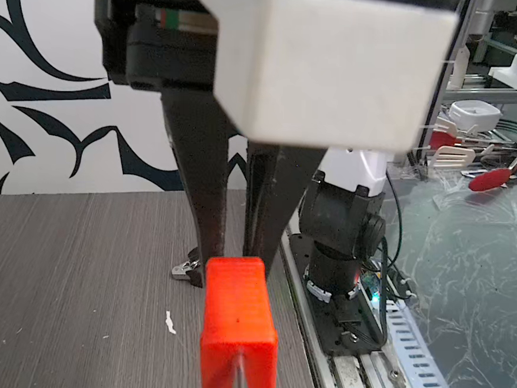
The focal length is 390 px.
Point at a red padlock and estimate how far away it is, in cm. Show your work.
Position in the image: (236, 338)
Edge pixels: (200, 352), (277, 352)
Size in the image = 277 − 200 = 77 px
Actual size ≈ 2.0 cm
Distance from the camera = focal length × actual size ÷ size in the image = 390 × 2.0 ÷ 77 = 10.1 cm
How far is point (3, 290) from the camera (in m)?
0.495
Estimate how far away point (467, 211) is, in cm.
65.6
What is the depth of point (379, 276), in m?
0.510
